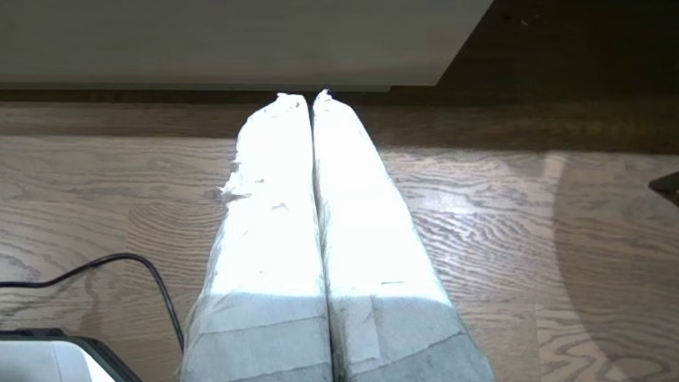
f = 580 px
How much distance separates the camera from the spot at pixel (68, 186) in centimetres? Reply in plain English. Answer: Roughly 86.1 centimeters.
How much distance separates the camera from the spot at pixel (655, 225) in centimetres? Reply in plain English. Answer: Roughly 93.9 centimeters.
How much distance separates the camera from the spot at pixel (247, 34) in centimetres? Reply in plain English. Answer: Roughly 69.3 centimeters.
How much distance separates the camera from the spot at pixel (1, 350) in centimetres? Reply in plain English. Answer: Roughly 57.0 centimeters.
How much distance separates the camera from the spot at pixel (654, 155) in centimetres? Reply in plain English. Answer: Roughly 96.0 centimeters.
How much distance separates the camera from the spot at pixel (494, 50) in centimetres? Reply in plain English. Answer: Roughly 97.3 centimeters.
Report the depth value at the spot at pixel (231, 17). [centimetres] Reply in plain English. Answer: 65.2 centimeters or so.
